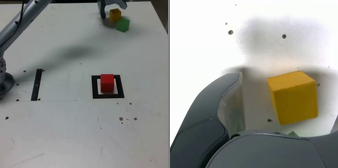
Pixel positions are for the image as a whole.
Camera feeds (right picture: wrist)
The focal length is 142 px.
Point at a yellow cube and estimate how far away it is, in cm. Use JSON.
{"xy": [293, 97], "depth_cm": 13.2}
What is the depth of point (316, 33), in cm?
15.1
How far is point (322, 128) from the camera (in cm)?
19.4
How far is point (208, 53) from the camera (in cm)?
15.9
